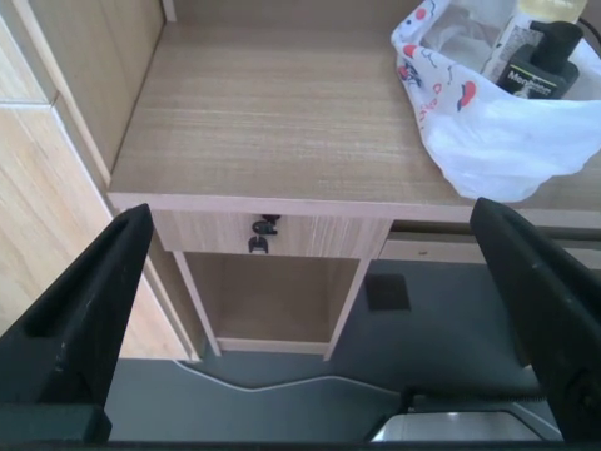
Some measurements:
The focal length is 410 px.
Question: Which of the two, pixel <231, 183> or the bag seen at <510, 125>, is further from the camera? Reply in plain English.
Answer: Of the two, pixel <231, 183> and the bag seen at <510, 125>, the farther is pixel <231, 183>.

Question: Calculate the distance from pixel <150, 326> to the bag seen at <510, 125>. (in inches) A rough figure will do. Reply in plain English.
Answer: The distance from pixel <150, 326> to the bag seen at <510, 125> is 26 in.

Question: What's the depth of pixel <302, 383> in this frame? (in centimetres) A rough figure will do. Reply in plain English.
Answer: Looking through the camera, pixel <302, 383> is about 101 cm away.

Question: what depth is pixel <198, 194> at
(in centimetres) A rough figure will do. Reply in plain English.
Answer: The estimated depth of pixel <198, 194> from the camera is 42 cm.

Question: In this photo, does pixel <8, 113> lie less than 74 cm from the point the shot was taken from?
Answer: Yes

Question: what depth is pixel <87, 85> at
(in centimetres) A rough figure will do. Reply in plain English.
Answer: Along the camera's viewing axis, pixel <87, 85> is 37 cm out.

